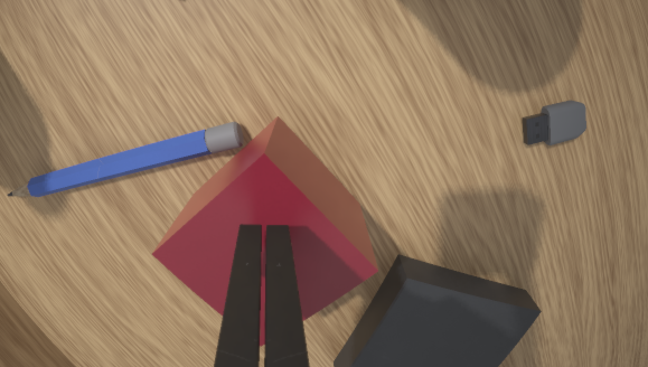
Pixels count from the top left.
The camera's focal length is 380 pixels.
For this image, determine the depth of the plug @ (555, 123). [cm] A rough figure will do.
15
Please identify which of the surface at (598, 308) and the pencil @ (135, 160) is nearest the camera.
pencil @ (135, 160)
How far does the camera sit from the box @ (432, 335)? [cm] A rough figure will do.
17
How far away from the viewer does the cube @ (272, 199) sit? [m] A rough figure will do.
0.11
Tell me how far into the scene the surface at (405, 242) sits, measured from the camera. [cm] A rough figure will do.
18
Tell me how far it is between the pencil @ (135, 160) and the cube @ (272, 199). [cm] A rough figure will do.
8
